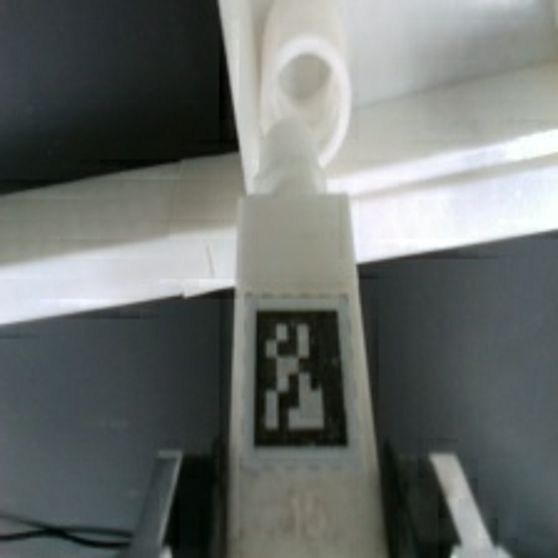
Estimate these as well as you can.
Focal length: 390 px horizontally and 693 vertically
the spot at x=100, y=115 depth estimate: 17.6 centimetres.
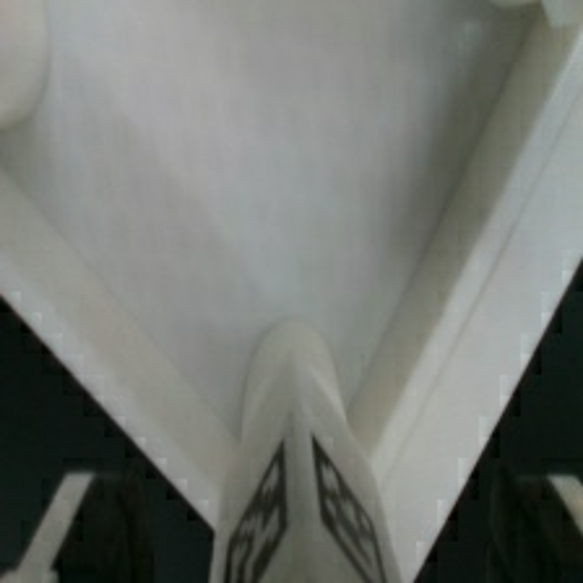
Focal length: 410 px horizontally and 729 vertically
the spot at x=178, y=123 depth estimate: 13.4 centimetres.
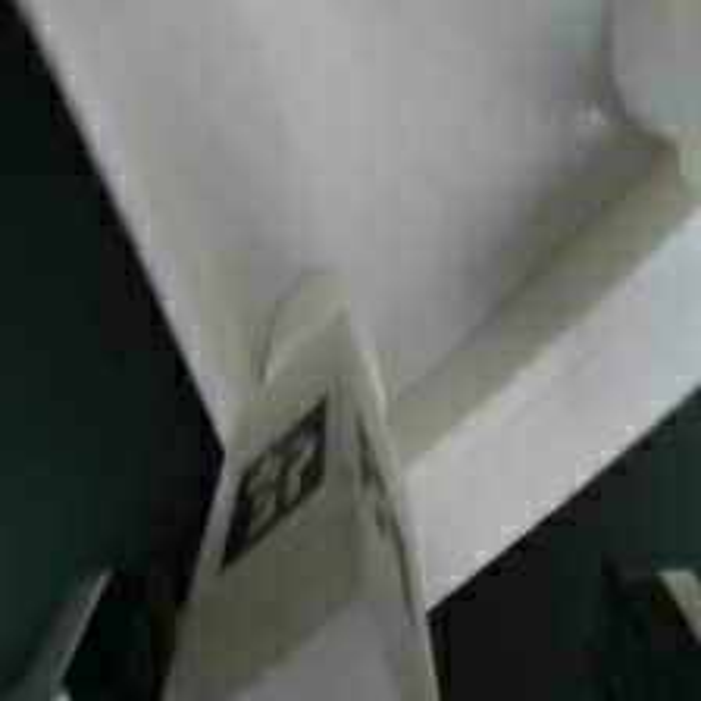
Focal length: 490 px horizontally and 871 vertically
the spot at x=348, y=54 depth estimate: 14.1 centimetres.
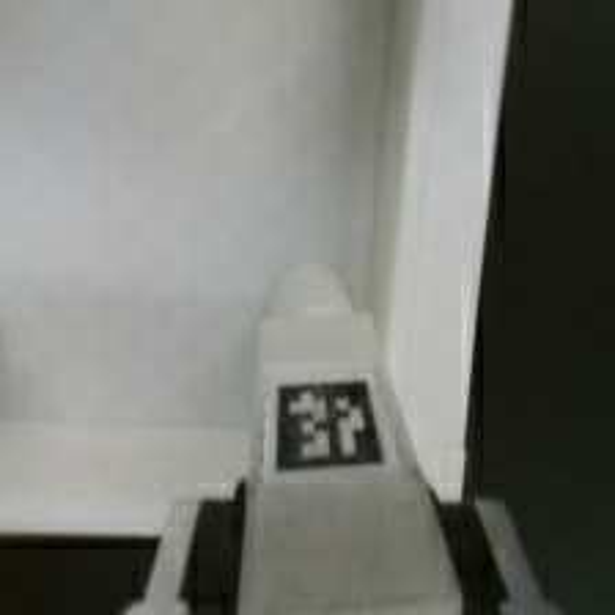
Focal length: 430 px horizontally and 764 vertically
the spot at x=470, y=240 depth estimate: 12.6 centimetres.
